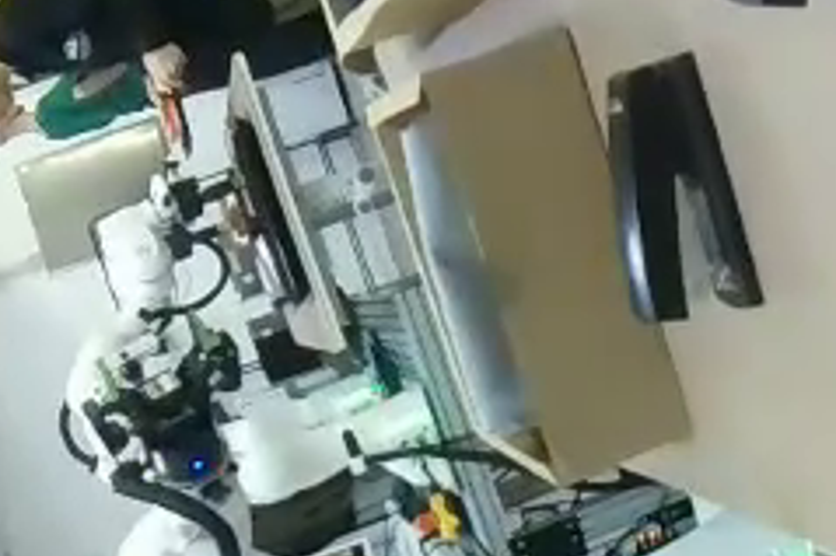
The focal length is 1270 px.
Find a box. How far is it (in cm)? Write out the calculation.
Location: (512, 113)
Opposite edges: (465, 63), (597, 469)
Span in pixels = √((597 - 465)² + (469 - 63)²) = 427 px
Physical span ≈ 23.4 cm
Distance from the camera = focal length × physical span / span in pixels = 1270 × 23.4 / 427 = 69.6 cm
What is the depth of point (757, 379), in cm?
60.6
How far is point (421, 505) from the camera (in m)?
2.851
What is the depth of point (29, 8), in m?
2.530
